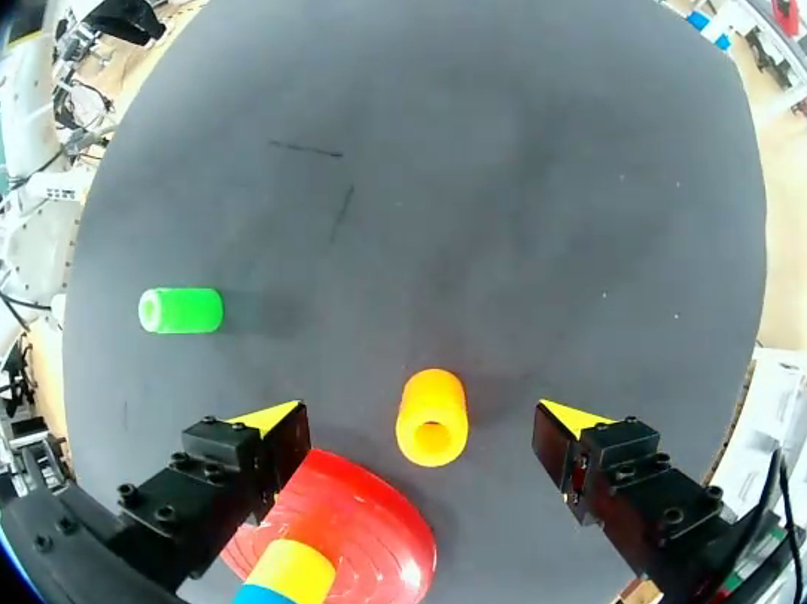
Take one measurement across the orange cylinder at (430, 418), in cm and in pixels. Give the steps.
Actual size ≈ 2.8 cm
Edge pixels: (396, 418), (468, 418)
Apparent size = 468 - 396 = 72 px
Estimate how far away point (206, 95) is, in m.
0.175
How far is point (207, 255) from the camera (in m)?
0.170
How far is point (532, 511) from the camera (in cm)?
15.6
